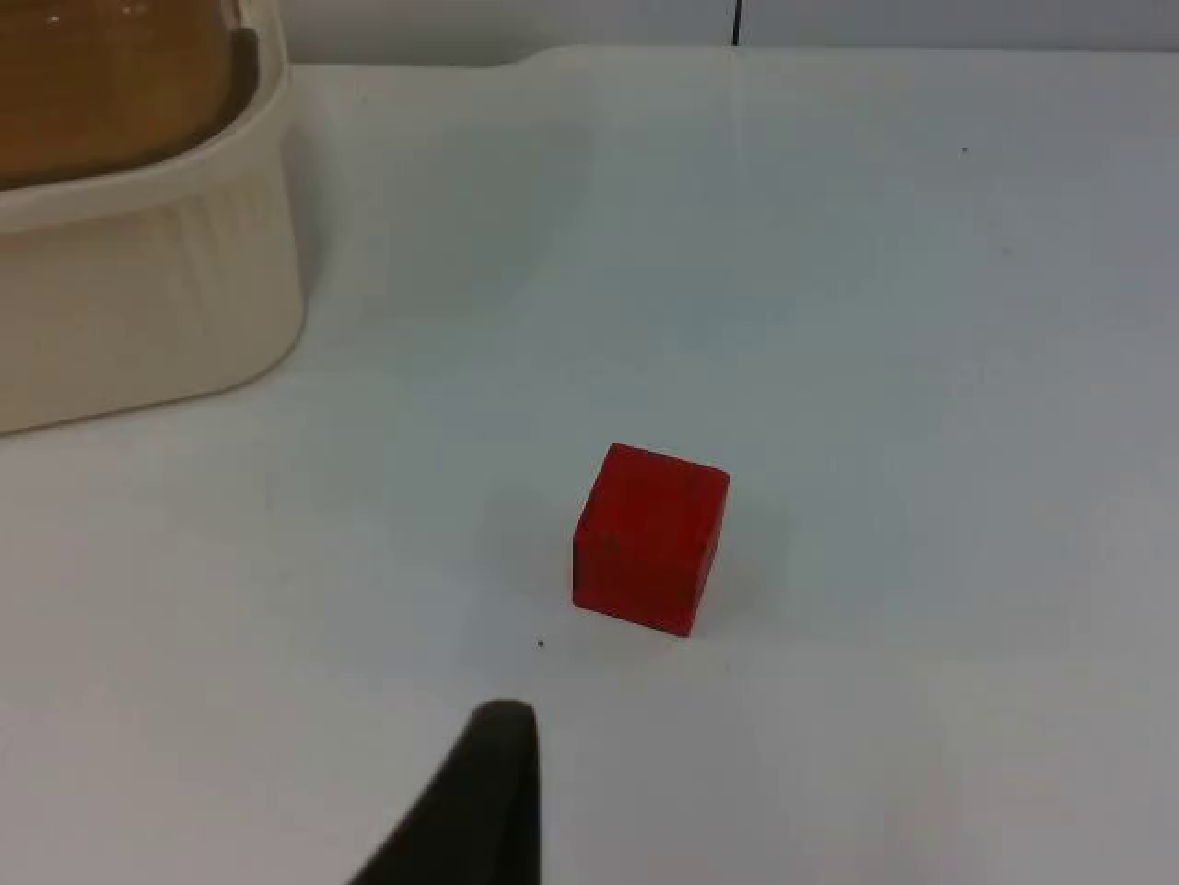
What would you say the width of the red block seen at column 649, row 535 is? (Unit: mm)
51 mm.

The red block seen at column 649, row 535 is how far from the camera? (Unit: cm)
41.0 cm.

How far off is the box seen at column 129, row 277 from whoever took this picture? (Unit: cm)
45.4 cm.

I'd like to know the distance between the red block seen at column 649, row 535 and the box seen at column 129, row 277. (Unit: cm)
23.4 cm.

